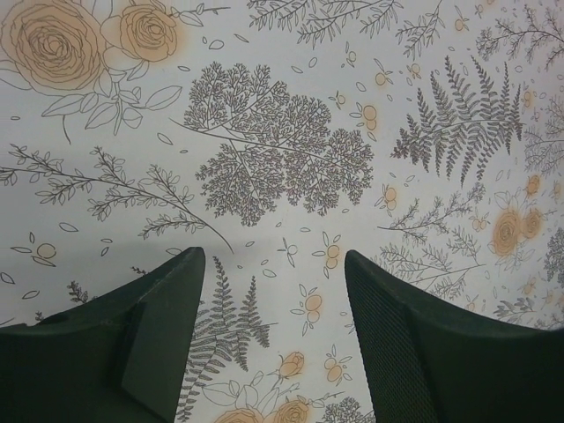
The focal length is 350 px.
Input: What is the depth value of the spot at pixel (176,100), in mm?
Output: 176 mm, roughly.
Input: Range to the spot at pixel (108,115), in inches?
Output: 6.4 in, roughly.
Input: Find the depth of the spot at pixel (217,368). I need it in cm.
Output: The spot at pixel (217,368) sits about 20.6 cm away.
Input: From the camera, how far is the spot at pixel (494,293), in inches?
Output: Approximately 12.7 in.
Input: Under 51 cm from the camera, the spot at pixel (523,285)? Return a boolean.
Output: True
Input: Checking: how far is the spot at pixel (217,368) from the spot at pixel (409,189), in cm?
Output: Roughly 18.1 cm in a straight line.
